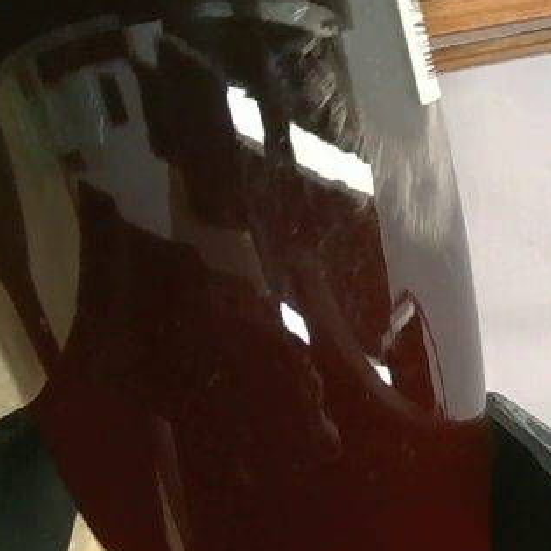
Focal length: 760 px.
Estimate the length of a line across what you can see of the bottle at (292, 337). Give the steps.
True size: about 6.2 cm
Opposite edges: (16, 376), (475, 312)
Size in the image = sqrt((475 - 16)^2 + (376 - 312)^2) = 463 px
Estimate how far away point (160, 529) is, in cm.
9.7
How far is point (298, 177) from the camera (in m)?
0.087
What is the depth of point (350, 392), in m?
0.094
